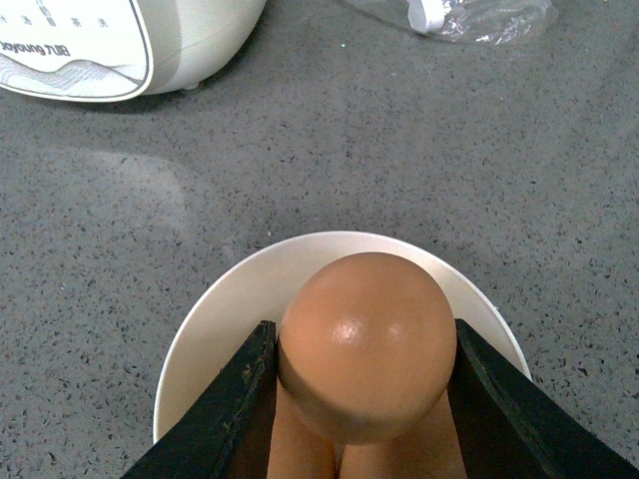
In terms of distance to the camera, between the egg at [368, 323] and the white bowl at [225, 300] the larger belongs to the white bowl.
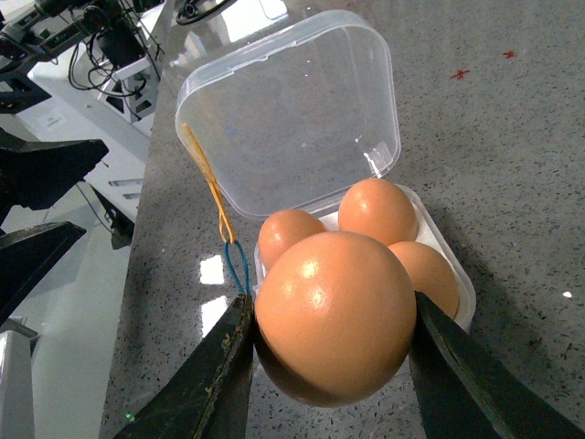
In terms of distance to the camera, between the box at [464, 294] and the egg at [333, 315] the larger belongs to the box.
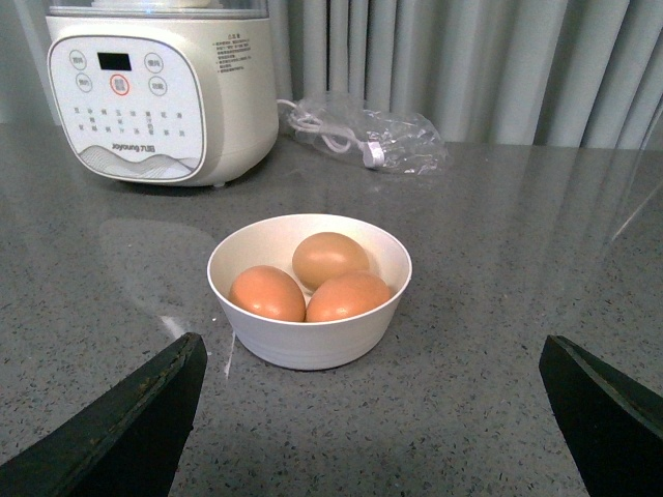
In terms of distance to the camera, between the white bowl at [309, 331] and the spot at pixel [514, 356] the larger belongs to the spot at pixel [514, 356].
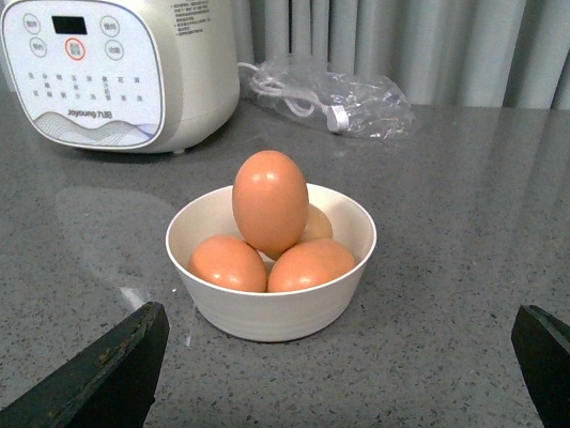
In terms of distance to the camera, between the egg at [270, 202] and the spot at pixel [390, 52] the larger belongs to the spot at pixel [390, 52].
